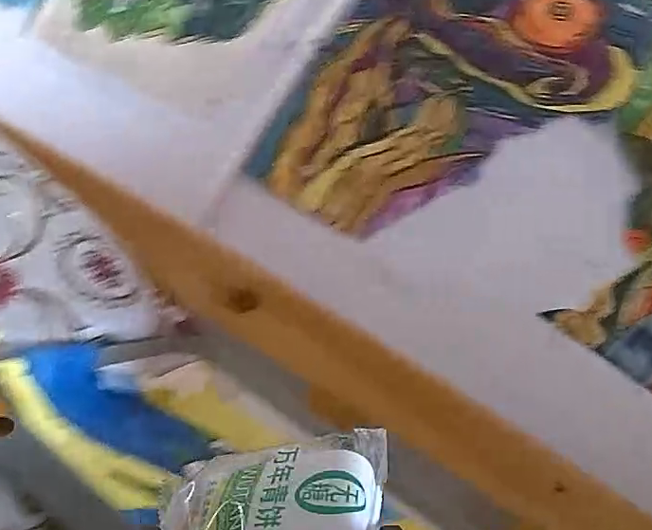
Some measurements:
In the actual world, the surface at (81, 181) is how far from the surface at (3, 301)? Give it in m.
0.218

So how far is the surface at (332, 414) from the surface at (126, 488)? Give it in m.
0.203

Is the surface at (620, 338) or is the surface at (3, 301) the farther one from the camera?
surface at (620, 338)

Calculate the distance from the surface at (109, 94) to the surface at (98, 102). Give it in m.
0.015

From the camera, how far is the surface at (126, 488)? Give it in m.
0.377

Ranking the surface at (332, 414) and the surface at (109, 94) by distance from the camera, which comes out farther?
surface at (109, 94)

